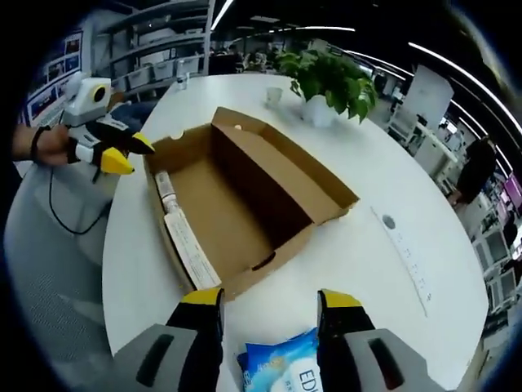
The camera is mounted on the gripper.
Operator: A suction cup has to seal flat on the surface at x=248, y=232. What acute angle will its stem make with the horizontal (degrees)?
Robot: 90
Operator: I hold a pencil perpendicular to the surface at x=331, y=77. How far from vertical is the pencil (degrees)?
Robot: 87
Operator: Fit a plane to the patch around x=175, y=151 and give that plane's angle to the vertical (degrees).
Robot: 1
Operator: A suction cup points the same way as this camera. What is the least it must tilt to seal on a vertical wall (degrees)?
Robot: 48
